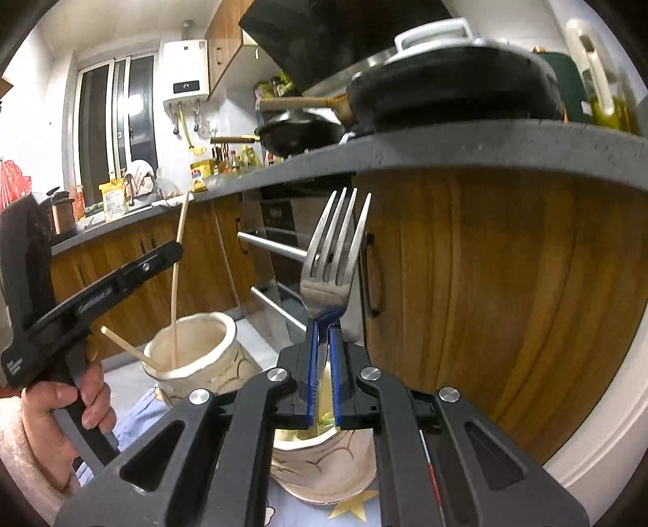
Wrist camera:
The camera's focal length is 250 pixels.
Tell me the distance from the viewpoint to the spot at pixel column 291, row 207.
1: 55.1 centimeters
2: 26.7 centimeters
1
Based on this photo, what's the distance between the spot at pixel column 186, row 285 and the spot at pixel column 193, row 170?
1: 77.1 centimeters
2: 26.3 centimeters
3: 15.3 centimeters
4: 45.0 centimeters
1
Where along the depth axis is the spot at pixel column 193, row 170, counting from the camera?
1: 308.4 centimeters
2: 140.9 centimeters
2
Need the farther of the spot at pixel column 186, row 285 and the spot at pixel column 456, row 133 from the camera.
1: the spot at pixel column 186, row 285
2: the spot at pixel column 456, row 133
1
The spot at pixel column 415, row 121 and the spot at pixel column 360, row 336: which of them is farther from the lens?
1: the spot at pixel column 415, row 121
2: the spot at pixel column 360, row 336
2
Give me the depth of the spot at pixel column 140, row 206.
1: 481.8 centimeters
2: 67.1 centimeters
3: 249.8 centimeters
4: 129.5 centimeters
4
Please give distance of the spot at pixel column 415, row 121 from the spot at pixel column 140, row 206.
1: 169.1 centimeters
2: 336.8 centimeters
1
